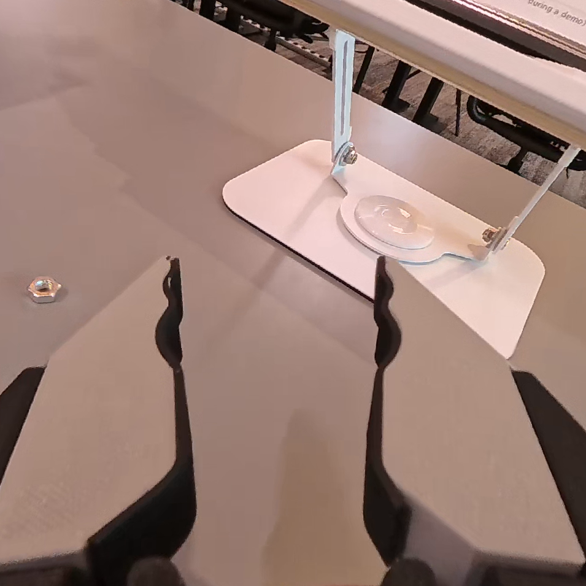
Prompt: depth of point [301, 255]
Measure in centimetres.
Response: 32.9

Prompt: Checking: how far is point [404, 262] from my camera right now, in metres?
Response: 0.349

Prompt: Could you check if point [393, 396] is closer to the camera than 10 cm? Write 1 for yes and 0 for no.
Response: 1

